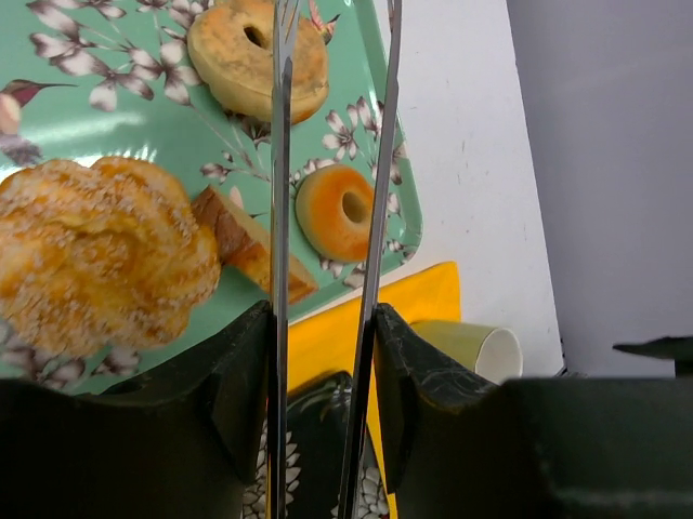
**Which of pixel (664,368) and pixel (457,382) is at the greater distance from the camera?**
Pixel (664,368).

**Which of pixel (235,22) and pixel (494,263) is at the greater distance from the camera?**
Pixel (494,263).

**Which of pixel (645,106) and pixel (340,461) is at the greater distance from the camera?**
Pixel (645,106).

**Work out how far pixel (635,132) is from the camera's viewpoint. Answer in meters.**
Close to 0.592 m.

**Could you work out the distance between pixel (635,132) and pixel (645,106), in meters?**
About 0.035 m apart.

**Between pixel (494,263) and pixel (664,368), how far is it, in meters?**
It's about 0.353 m.

